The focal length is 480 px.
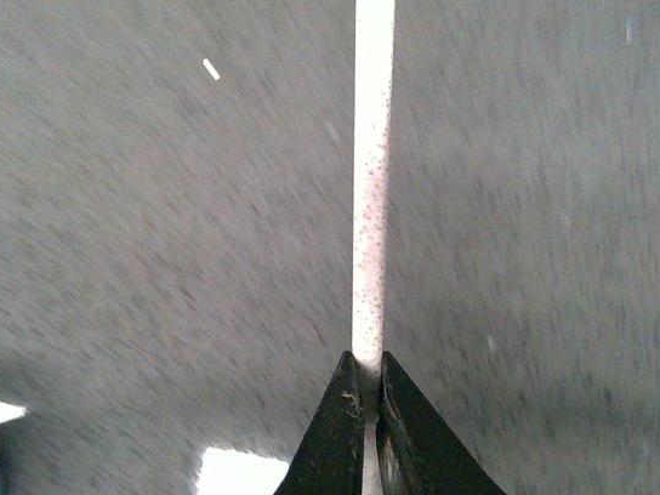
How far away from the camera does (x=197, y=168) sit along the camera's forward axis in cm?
25.2

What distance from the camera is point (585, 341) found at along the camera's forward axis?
0.201 m

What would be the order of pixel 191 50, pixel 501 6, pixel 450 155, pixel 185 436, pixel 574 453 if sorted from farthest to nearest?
pixel 191 50, pixel 501 6, pixel 450 155, pixel 185 436, pixel 574 453

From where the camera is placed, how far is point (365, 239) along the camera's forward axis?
0.284 ft

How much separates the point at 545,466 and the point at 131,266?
207mm

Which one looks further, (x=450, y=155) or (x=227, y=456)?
(x=450, y=155)

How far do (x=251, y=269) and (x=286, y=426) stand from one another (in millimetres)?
73

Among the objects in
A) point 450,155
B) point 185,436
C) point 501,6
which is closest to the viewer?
point 185,436

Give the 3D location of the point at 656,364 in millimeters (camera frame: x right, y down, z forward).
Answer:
(131, 47, 195)

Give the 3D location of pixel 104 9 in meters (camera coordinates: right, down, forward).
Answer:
(-0.140, -0.148, 0.296)

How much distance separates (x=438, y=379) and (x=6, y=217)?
0.800ft

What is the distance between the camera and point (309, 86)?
257 millimetres

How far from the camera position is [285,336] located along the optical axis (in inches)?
8.62

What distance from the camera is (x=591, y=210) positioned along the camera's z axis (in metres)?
0.217

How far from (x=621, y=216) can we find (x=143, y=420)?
9.16 inches

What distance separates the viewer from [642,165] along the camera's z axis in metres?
0.220

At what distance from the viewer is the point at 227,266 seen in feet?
0.766

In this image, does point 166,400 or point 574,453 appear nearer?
point 574,453

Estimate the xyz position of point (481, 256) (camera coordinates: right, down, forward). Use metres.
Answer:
(0.067, 0.004, 0.218)

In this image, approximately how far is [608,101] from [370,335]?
20.5cm

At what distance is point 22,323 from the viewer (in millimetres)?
240

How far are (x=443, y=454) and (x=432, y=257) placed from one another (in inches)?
6.07

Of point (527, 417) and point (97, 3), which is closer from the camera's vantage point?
point (527, 417)
